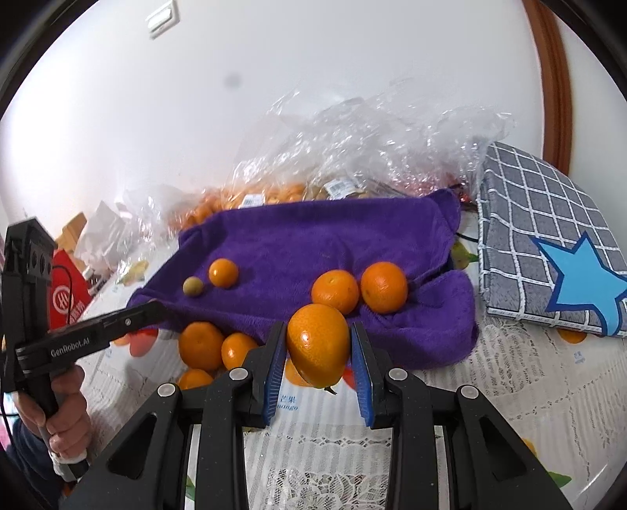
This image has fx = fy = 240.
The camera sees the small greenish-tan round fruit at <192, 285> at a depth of 25.0 centimeters.
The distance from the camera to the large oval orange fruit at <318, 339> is 10.2 centimeters.
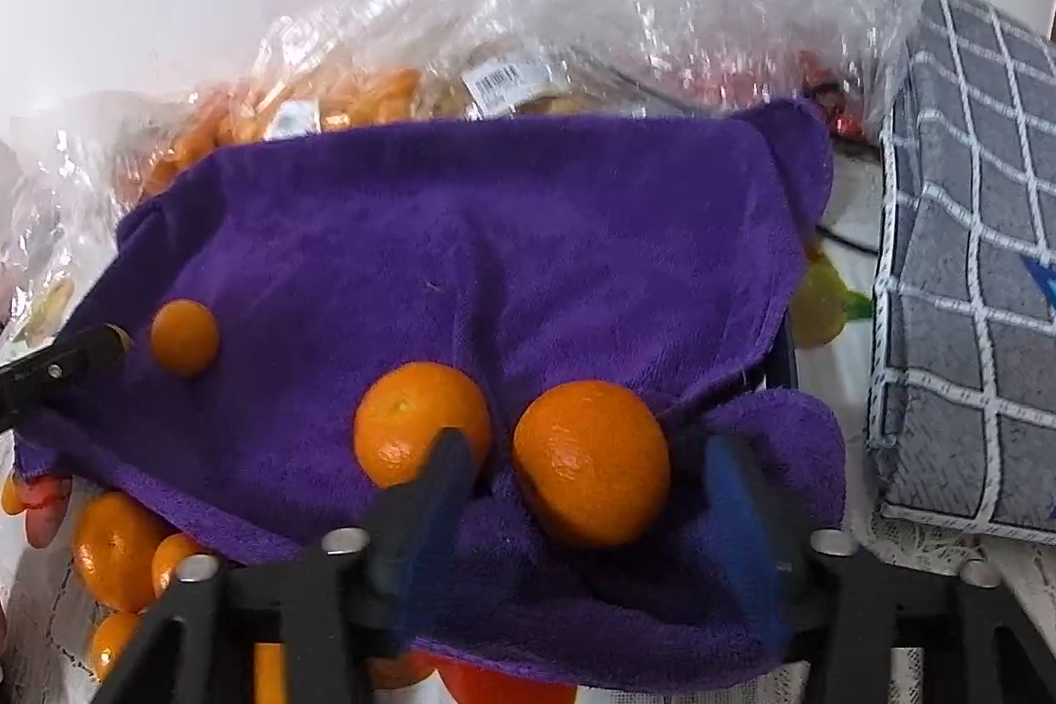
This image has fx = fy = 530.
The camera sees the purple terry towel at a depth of 21.2 centimeters.
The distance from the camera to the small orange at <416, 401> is 13.2 centimeters.
